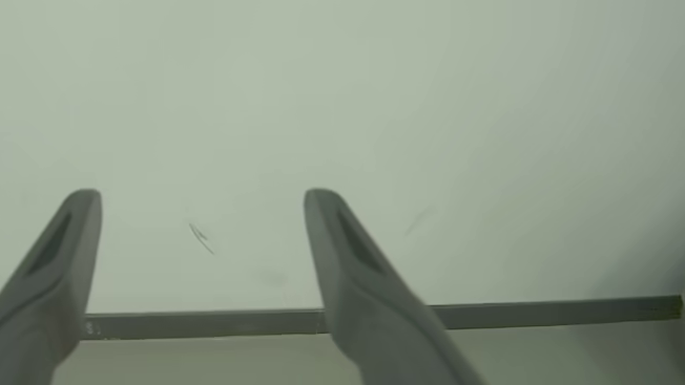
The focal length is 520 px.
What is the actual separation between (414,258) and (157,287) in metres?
0.319

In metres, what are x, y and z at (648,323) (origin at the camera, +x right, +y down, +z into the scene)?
(0.406, 0.175, 0.819)

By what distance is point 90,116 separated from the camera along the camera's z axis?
18.07 inches

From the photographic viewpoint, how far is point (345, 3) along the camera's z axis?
45.4 centimetres

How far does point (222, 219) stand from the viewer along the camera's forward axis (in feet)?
1.887

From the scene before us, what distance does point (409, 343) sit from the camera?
3.03 inches

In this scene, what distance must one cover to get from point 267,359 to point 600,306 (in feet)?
1.514

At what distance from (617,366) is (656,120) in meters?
0.322

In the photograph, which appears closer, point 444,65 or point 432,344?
point 432,344

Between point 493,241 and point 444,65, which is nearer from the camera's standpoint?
point 444,65

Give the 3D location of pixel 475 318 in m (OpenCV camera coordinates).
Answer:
(0.168, 0.165, 0.753)

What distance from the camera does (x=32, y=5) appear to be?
0.382m

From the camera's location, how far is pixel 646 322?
822 millimetres

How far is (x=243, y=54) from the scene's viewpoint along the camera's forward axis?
0.459 meters

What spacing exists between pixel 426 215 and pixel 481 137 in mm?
111

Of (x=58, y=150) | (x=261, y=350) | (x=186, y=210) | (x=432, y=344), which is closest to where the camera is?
(x=432, y=344)

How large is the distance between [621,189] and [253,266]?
0.433 m

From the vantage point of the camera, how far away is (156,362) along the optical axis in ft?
1.993

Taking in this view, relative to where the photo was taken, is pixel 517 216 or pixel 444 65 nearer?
pixel 444 65

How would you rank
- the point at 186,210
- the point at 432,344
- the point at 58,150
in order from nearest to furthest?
the point at 432,344 < the point at 58,150 < the point at 186,210

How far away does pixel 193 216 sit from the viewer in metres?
0.563

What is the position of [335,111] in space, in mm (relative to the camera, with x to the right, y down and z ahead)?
(-7, -80, 521)

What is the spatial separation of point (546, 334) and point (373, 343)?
0.751 m
